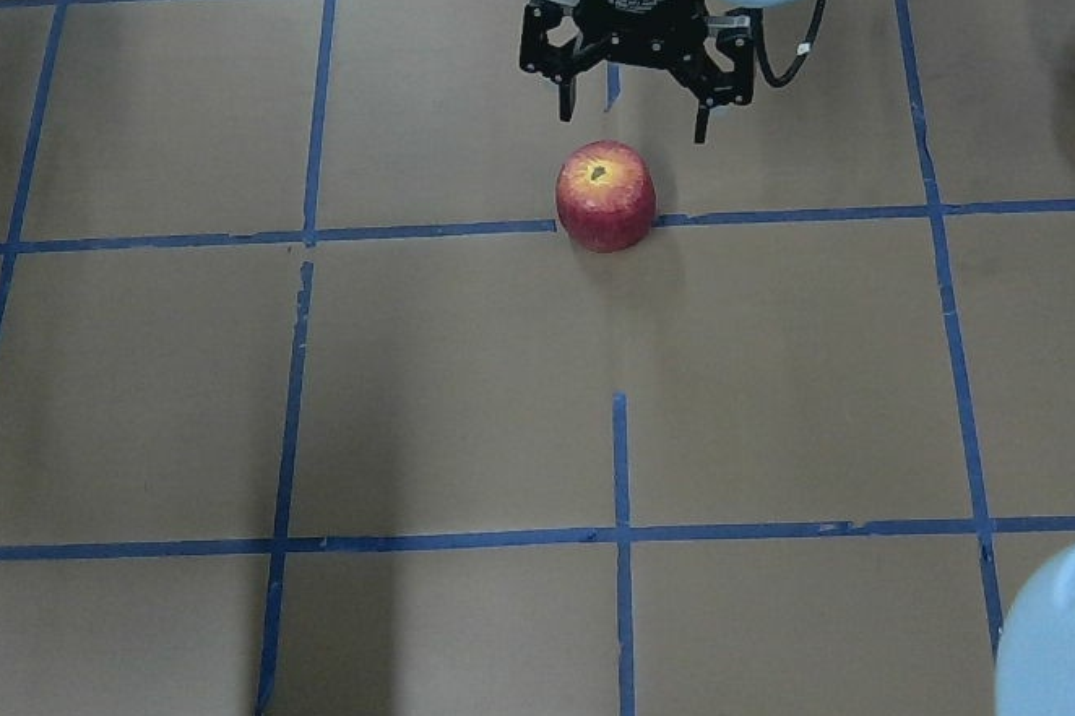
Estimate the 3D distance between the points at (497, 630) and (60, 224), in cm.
47.7
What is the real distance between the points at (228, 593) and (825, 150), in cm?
55.1
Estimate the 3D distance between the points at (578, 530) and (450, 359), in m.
0.158
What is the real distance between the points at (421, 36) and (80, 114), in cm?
29.2
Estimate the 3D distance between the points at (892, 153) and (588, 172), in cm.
25.0
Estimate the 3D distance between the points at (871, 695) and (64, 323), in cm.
64.6
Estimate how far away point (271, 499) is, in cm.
80.9
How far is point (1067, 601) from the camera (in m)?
0.237
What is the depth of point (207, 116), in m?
0.947
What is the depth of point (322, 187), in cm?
91.1
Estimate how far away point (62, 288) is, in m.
0.887
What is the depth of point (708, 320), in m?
0.844
